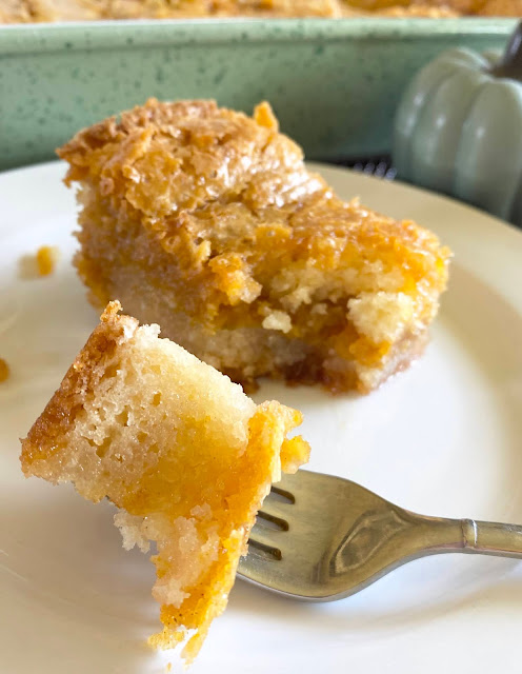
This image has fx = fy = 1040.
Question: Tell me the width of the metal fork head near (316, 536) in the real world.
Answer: 2.5 centimeters

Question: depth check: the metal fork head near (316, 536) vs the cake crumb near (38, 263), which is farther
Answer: the cake crumb

